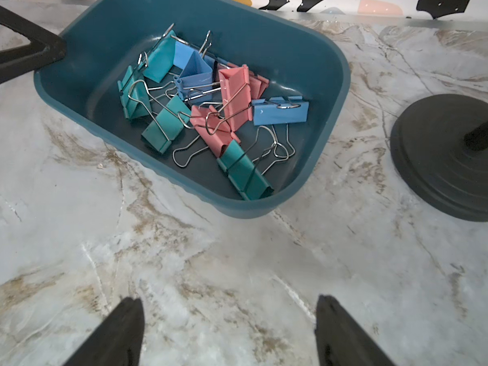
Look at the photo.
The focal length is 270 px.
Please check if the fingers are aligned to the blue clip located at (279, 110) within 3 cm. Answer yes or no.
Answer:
No
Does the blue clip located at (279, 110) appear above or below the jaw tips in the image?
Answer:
Above
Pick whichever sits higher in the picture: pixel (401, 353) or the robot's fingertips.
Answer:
The robot's fingertips
